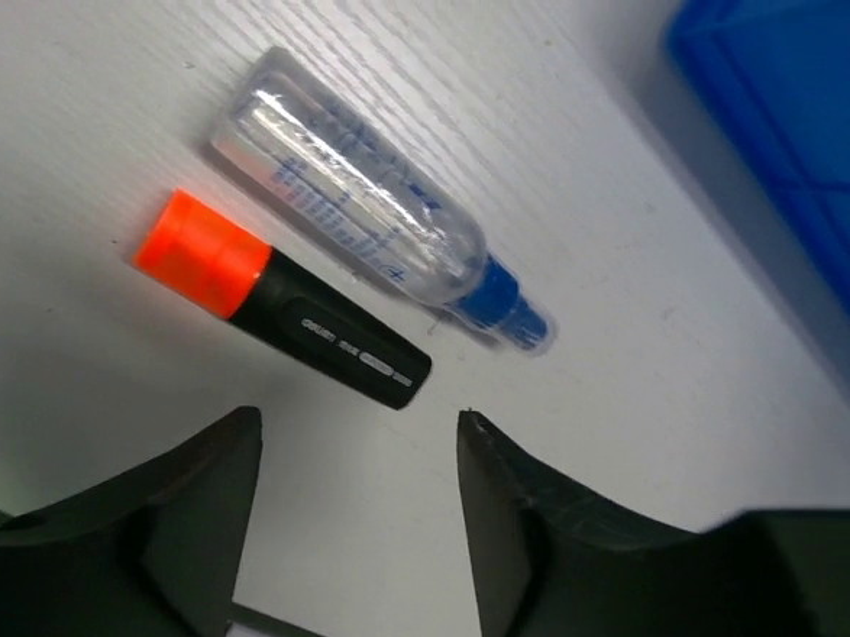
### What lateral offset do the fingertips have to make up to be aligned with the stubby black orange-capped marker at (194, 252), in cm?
4.7 centimetres left or so.

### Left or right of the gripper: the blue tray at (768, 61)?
I'm going with right.

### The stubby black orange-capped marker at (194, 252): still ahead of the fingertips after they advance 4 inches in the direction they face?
no

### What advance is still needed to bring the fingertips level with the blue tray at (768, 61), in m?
0.105 metres from the fingertips.

